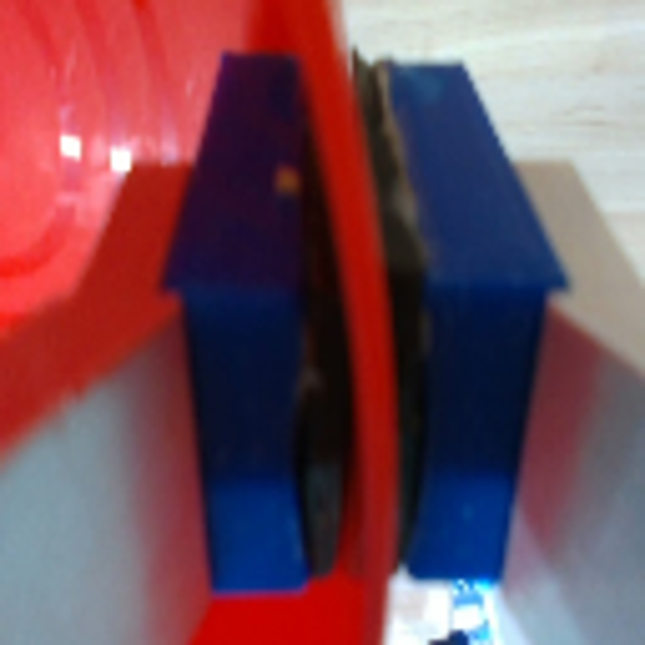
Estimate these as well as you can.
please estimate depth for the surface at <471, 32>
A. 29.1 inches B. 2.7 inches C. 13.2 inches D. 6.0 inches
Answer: C
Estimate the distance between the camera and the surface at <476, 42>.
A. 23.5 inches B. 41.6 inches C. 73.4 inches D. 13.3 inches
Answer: D
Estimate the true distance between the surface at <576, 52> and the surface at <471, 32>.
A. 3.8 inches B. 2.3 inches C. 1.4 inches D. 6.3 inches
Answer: B
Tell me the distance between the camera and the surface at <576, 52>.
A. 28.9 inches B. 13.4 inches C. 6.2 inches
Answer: B
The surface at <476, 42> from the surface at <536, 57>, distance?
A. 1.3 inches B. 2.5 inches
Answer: A
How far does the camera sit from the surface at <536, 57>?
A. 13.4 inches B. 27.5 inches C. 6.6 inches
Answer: A
